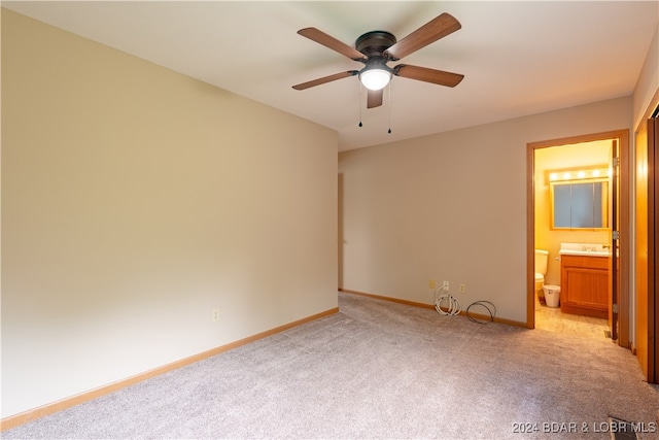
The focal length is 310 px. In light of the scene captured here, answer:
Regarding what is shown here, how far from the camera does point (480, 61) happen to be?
90.8 inches

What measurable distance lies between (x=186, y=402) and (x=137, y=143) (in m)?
1.89

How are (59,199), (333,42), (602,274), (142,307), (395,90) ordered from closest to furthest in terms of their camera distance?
1. (333,42)
2. (59,199)
3. (142,307)
4. (395,90)
5. (602,274)

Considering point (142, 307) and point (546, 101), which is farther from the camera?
point (546, 101)

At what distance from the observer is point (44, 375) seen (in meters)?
1.91

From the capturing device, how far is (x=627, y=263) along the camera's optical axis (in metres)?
2.93

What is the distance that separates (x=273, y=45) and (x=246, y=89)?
2.70ft

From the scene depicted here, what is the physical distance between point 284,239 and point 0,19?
2597 millimetres

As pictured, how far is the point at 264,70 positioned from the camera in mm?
2484

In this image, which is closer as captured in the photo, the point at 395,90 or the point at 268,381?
the point at 268,381

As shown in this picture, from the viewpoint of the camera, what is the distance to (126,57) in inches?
88.7

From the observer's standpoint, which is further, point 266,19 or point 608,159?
point 608,159

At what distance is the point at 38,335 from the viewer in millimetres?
1894

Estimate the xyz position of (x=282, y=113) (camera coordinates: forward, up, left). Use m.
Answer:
(3.43, 1.19, 0.53)

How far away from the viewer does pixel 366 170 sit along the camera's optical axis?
4.95m

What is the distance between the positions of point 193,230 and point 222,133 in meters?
0.94

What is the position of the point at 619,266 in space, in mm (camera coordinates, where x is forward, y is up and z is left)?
(2994, -455, -2843)

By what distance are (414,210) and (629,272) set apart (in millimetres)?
2304

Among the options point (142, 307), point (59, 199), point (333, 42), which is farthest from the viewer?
point (142, 307)

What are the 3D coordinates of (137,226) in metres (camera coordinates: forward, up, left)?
(2.31, -0.05, 1.46)

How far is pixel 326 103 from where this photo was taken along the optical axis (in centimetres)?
317

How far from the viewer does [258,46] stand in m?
2.14

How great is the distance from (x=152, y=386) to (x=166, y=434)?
0.62 m
